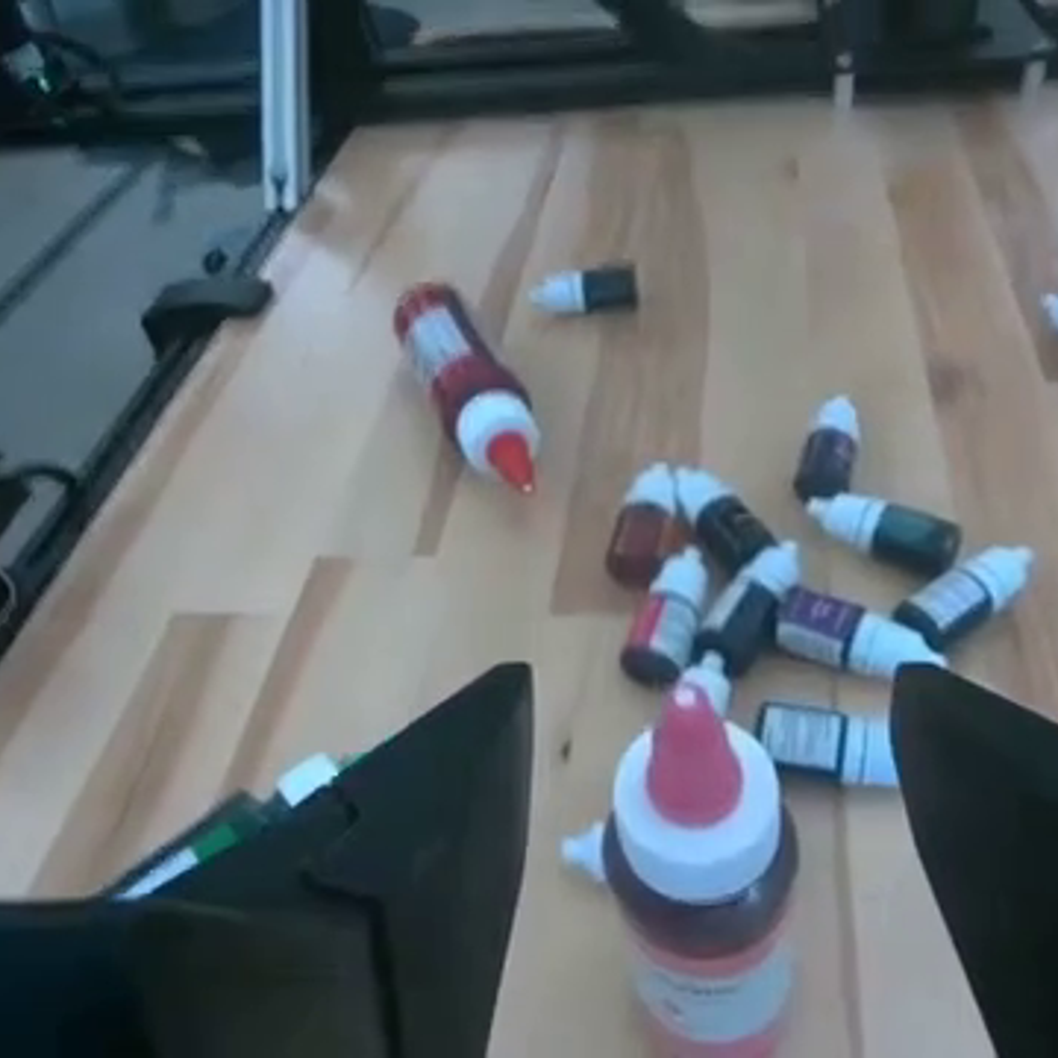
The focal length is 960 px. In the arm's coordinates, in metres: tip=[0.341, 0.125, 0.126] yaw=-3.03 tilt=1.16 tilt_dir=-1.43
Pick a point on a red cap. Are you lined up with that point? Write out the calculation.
Red cap: pixel (695, 774)
Spot straight below the gripper: (719, 938)
Error right in the picture ≈ -0.003 m
Error up in the picture ≈ 0.013 m
Picture right, in the arm's axes = (cos(yaw), sin(yaw)) = (cos(-3.03), sin(-3.03)) = (-0.994, -0.111)
Picture up, in the arm's axes = (-sin(yaw), cos(yaw)) = (0.111, -0.994)
Move = error right · picture right + error up · picture up = -0.003 · (-0.994, -0.111) + 0.013 · (0.111, -0.994) = (0.004, -0.013) m
New position = tip + move = (0.341, 0.125) + (0.004, -0.013) = (0.345, 0.112) m
Length of the move = √(0.004² + (-0.013)²) = 0.014 m
Lined up (within 0.02 m)? 0.014 < 0.02, so yes
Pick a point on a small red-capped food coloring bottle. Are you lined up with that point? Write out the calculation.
Small red-capped food coloring bottle: pixel (474, 386)
Spot straight below the gripper: (719, 938)
Error right in the picture ≈ -0.073 m
Error up in the picture ≈ 0.219 m
Picture right, in the arm's axes = (cos(yaw), sin(yaw)) = (cos(-3.03), sin(-3.03)) = (-0.994, -0.111)
Picture up, in the arm's axes = (-sin(yaw), cos(yaw)) = (0.111, -0.994)
Move = error right · picture right + error up · picture up = -0.073 · (-0.994, -0.111) + 0.219 · (0.111, -0.994) = (0.097, -0.210) m
New position = tip + move = (0.341, 0.125) + (0.097, -0.210) = (0.438, -0.085) m
Length of the move = √(0.097² + (-0.210)²) = 0.231 m
Lined up (within 0.02 m)? 0.231 ≥ 0.02, so no
